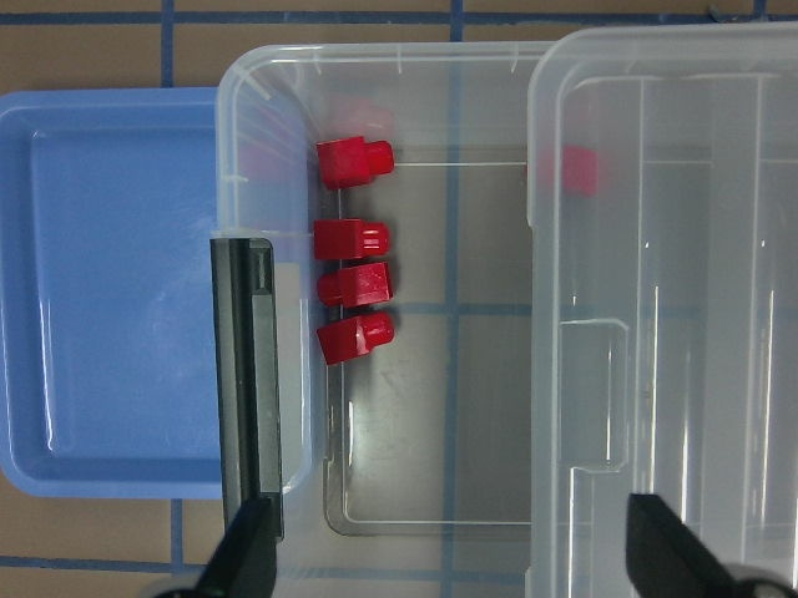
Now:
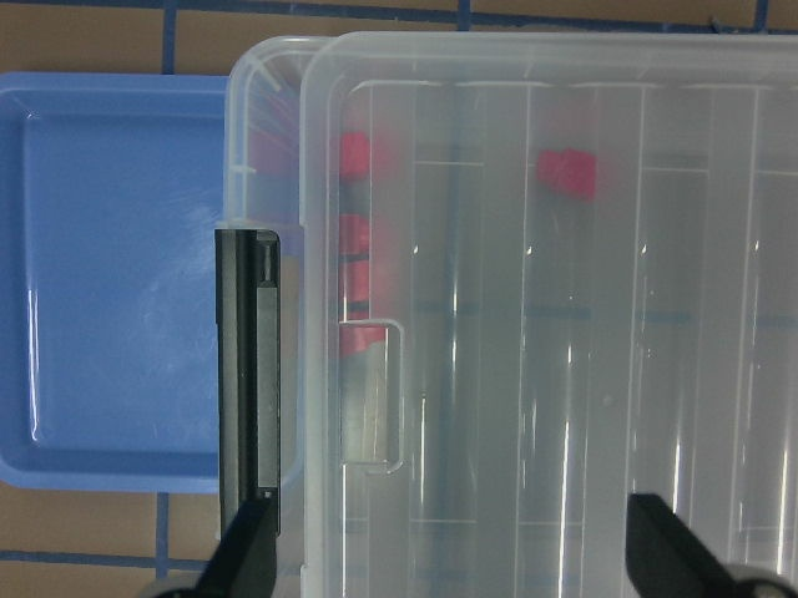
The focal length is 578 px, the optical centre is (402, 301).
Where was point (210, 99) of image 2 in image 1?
[210, 109]
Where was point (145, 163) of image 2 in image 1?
[148, 176]
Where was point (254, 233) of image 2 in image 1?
[247, 241]
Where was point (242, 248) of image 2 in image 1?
[236, 257]
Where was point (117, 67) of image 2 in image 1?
[119, 82]
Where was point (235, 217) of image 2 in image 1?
[228, 226]
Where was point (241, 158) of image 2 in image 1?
[231, 168]
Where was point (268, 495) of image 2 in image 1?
[270, 499]
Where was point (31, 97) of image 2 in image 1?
[36, 115]
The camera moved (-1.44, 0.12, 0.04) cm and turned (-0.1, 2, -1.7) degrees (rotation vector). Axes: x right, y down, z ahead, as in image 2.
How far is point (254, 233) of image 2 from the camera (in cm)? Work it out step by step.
In image 1: (247, 241)
Lens distortion: small
Without the rotation = (247, 241) rotated by (0.1, -2, 1.7) degrees = (227, 234)
Shift in x = 227 - 254 = -27 px
Pixels from centre = 227 - 402 = -175 px
Depth = (focal length × move right - pixels from centre × move ahead) / shift = (578 × (-1.44) - (-175) × 0.04) / (-27) = (-832.32 - (-7)) / (-27) = -825.32 / (-27) = 30.6 cm
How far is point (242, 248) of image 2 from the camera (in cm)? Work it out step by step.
In image 1: (236, 257)
Lens distortion: small
Without the rotation = (236, 257) rotated by (0.1, -2, 1.7) degrees = (215, 250)
Shift in x = 215 - 242 = -27 px
Pixels from centre = 215 - 402 = -187 px
Depth = (focal length × move right - pixels from centre × move ahead) / shift = (578 × (-1.44) - (-187) × 0.04) / (-27) = (-832.32 - (-7.48)) / (-27) = -824.84 / (-27) = 30.5 cm
